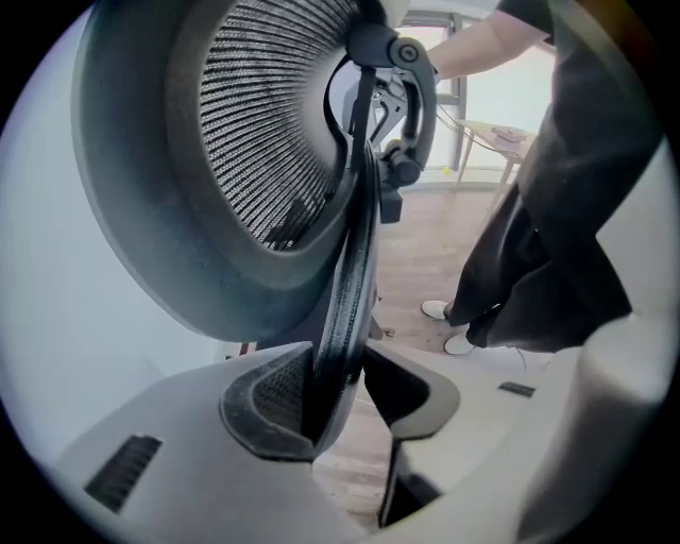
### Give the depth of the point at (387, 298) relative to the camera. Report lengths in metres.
Approximately 1.12 m.

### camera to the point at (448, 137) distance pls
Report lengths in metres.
Approximately 1.23 m.

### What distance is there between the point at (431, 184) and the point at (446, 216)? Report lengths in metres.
Approximately 0.48 m.

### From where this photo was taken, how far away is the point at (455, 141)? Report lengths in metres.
Approximately 1.23 m.

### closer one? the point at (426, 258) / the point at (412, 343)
The point at (412, 343).

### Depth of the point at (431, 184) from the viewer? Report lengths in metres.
Approximately 1.50 m.

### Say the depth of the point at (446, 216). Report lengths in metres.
Approximately 1.31 m.

